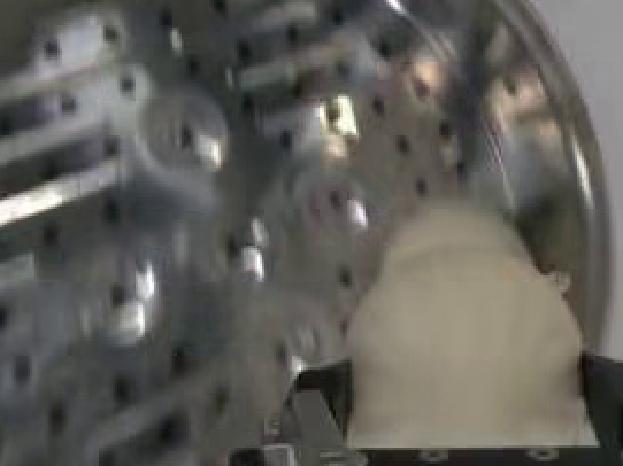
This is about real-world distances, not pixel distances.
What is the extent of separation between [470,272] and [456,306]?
0.012m

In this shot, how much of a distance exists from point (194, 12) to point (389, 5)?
3.58 inches

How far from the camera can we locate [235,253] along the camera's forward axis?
1.129ft

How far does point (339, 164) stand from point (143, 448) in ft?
0.482

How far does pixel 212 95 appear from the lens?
347 mm

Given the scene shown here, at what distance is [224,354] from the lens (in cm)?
33.9

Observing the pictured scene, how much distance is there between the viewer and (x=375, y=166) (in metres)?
0.361

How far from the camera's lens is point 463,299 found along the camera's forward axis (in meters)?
0.227

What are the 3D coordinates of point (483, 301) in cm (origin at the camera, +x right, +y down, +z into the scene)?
(5.2, 2.1, 22.6)

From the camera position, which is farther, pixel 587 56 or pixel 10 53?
pixel 587 56

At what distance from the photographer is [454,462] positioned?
15.6cm

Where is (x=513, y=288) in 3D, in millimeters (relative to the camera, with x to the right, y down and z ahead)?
(62, 17, 227)

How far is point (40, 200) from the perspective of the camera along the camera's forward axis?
32.6 centimetres

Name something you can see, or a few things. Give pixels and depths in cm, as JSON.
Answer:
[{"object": "steamer floor", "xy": [88, 207], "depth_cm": 33.1}, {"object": "held baozi", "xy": [465, 331], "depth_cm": 22.4}]

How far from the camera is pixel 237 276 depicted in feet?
1.126

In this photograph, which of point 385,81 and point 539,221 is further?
point 385,81

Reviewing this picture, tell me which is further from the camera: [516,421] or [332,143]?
[332,143]

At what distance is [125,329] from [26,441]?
0.054m
